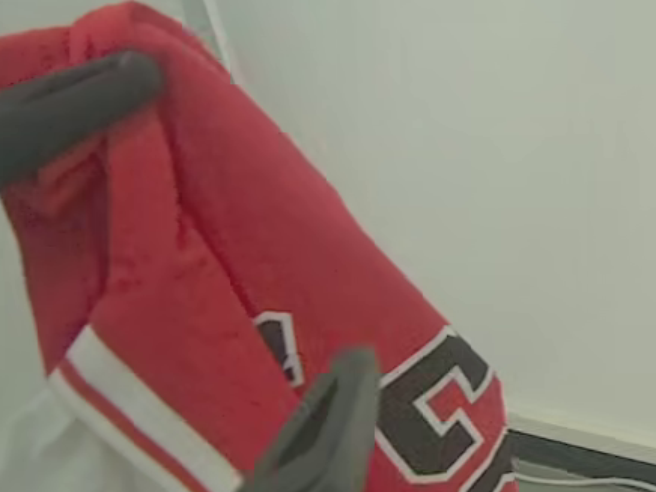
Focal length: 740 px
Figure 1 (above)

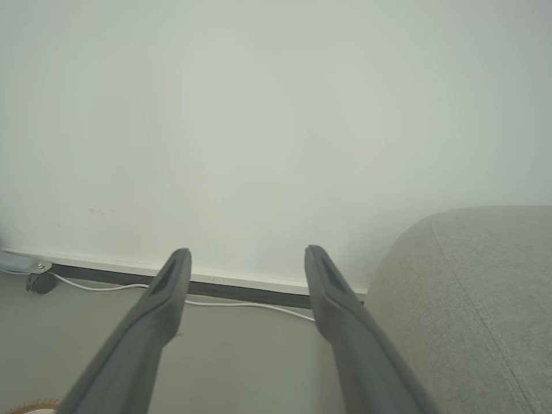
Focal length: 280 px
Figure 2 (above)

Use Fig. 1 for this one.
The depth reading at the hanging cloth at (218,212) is 0.19 m.
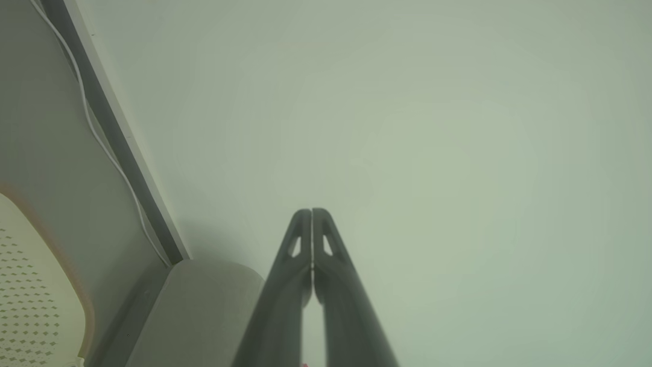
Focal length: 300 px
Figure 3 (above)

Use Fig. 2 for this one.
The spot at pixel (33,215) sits 0.62 m from the camera.
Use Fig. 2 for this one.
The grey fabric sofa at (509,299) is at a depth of 0.21 m.
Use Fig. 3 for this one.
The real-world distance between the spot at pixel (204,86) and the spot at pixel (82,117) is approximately 0.27 m.
